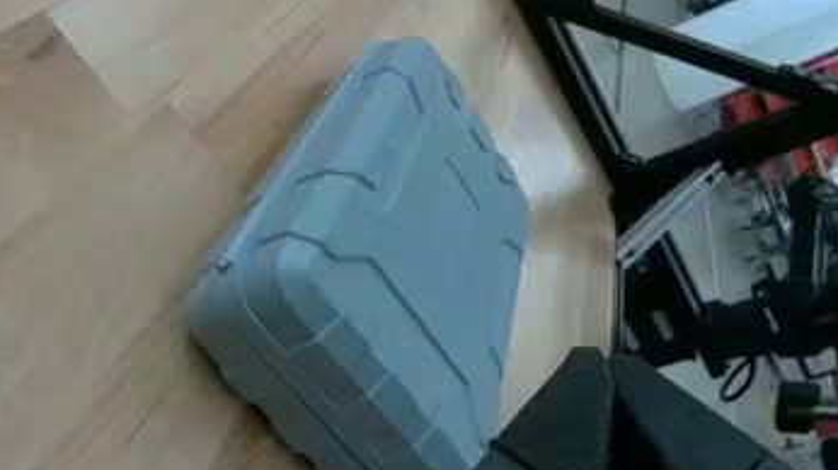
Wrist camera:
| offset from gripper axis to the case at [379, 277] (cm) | 6 left, then 4 down |
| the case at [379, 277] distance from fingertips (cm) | 17 |
